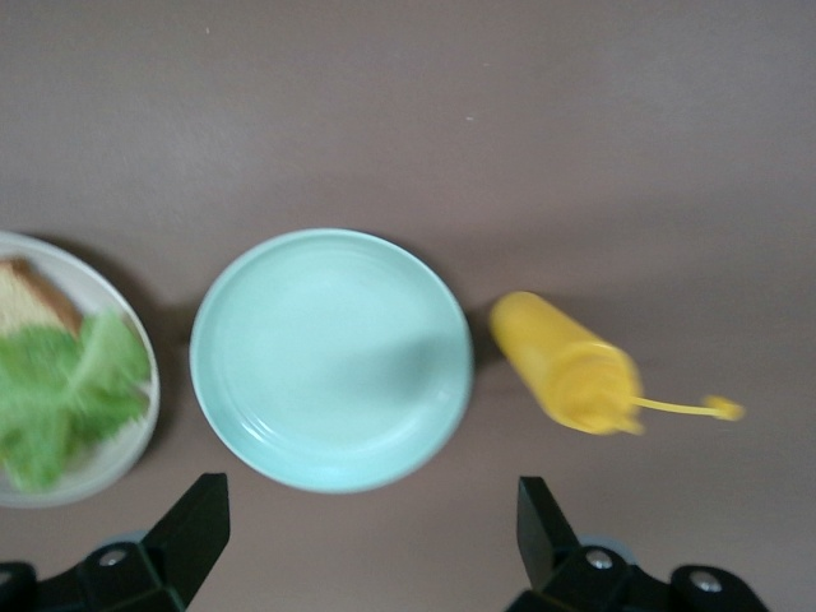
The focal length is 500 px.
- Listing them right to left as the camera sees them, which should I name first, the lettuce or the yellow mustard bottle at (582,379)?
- the yellow mustard bottle
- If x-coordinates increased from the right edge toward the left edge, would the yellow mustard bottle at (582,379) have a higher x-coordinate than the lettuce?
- no
